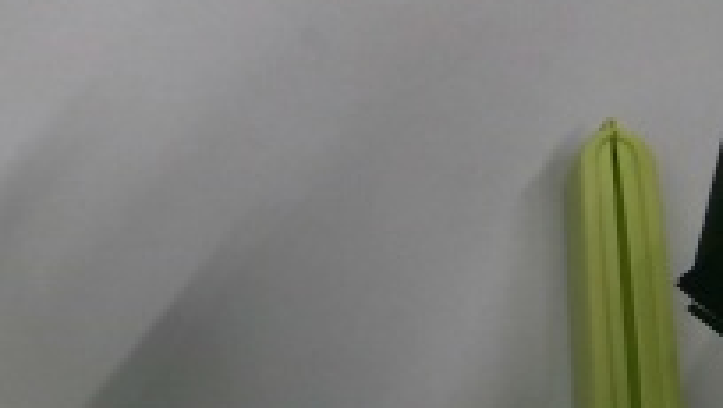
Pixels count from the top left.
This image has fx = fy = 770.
What's the range from the camera to the small yellow-green strip at pixel [625, 342]? I need it in m. Leave out the unit.
Answer: 0.114
Length of the straight line joining the point at [558, 367] and the small yellow-green strip at pixel [625, 342]? I need it in m. Leave out the unit.
Answer: 0.010
Give me the depth of the point at [423, 1]. I need it in m. Leave out the unit.
Answer: 0.140
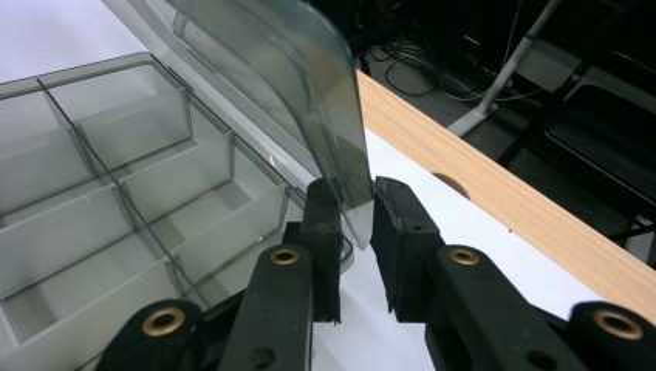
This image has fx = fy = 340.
What's the range from the camera to the dividers at pixel [116, 192]? I need it in m. Leave out the unit.
Answer: 0.159
Length of the straight line joining the point at [269, 200] and the dividers at pixel [116, 192]? I need it in m. Leave out the unit.
Answer: 0.072
Give me the depth of the point at [429, 144]. I need it in m. Leave out the unit.
Answer: 0.331
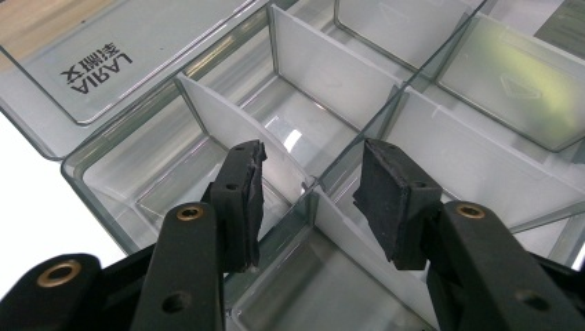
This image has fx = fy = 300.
What's the range from the camera to the point at [329, 145]? I need it in m. Leave out the unit.
Answer: 0.141
Length of the straight line joining the point at [226, 141] and the point at [305, 283]? I need it in m. Leave out the unit.
Answer: 0.069
Give me the depth of the point at [226, 141]. I need it in m. Leave out the unit.
Answer: 0.135
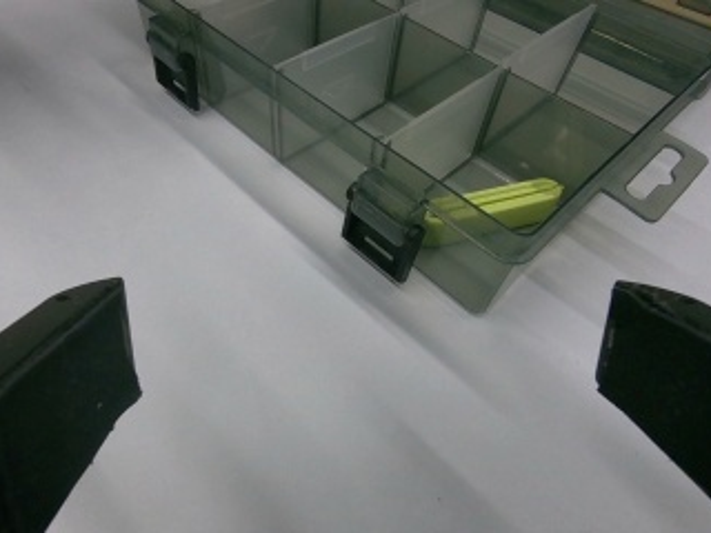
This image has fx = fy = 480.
What's the range from the camera to the point at [61, 345]? I need it in m. Leave out the unit.
Answer: 0.064
Length of the straight line joining the point at [107, 218] and the box at pixel [443, 109]? I need it in m. Leave out the unit.
Answer: 0.122
Give me the depth of the point at [34, 94]. I need it in m. Leave out the unit.
Answer: 0.205
